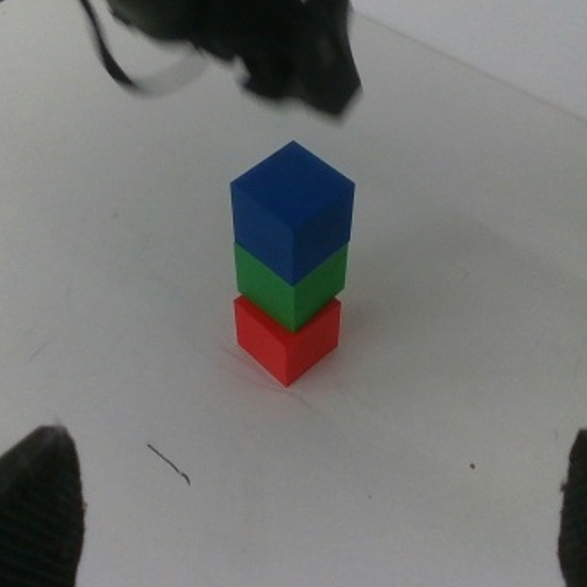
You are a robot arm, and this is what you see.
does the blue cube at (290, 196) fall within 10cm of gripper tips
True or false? false
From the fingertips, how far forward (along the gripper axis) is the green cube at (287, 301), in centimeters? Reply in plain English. Projected onto the approach axis, the distance from the fingertips to the green cube at (287, 301) comes to 34.2cm.
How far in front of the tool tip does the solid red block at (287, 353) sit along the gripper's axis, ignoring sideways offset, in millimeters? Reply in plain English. The gripper's remaining advance to be level with the solid red block at (287, 353) is 357mm.
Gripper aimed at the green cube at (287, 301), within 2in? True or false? false
